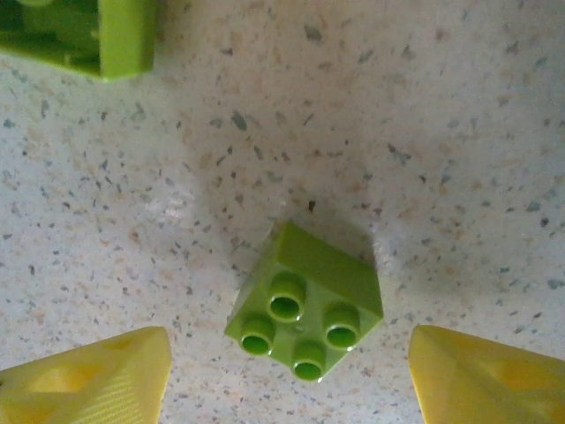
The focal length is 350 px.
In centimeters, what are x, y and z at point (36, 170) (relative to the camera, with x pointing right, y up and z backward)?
(-7.4, 1.3, -10.3)

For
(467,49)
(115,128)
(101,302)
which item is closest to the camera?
(467,49)

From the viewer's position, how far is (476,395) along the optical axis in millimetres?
63

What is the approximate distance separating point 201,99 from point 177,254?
50 mm

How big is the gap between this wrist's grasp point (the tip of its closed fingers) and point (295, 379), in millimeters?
46

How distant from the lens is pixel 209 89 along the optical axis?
0.08 m

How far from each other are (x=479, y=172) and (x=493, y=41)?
0.095ft

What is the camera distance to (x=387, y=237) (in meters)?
0.10

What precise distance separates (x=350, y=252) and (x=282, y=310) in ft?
0.09

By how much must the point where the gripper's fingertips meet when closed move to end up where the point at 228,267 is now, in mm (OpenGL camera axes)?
(-19, 18, -16)

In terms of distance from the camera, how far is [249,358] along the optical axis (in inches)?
5.02

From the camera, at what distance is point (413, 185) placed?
0.09 meters

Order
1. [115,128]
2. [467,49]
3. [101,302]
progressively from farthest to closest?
1. [101,302]
2. [115,128]
3. [467,49]

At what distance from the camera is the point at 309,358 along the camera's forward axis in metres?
0.09

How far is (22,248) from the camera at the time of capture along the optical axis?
11.9 centimetres

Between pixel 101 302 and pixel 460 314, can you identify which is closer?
pixel 460 314

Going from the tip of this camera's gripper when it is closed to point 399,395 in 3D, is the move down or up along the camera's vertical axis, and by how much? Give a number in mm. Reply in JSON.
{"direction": "down", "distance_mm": 31}

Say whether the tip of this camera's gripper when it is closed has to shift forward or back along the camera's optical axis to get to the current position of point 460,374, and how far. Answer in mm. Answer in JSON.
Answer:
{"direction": "back", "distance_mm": 24}

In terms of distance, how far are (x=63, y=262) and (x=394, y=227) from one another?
0.11 metres

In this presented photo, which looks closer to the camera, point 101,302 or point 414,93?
point 414,93

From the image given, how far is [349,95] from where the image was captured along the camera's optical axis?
8.1cm

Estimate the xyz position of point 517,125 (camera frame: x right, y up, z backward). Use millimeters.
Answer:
(54, 21, -78)

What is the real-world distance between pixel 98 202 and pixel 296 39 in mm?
75

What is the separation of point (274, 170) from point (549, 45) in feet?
0.21

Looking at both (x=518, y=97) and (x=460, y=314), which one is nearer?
(x=518, y=97)

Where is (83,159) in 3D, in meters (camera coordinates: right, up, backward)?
(-0.058, 0.016, -0.099)

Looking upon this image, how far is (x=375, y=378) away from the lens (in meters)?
0.12
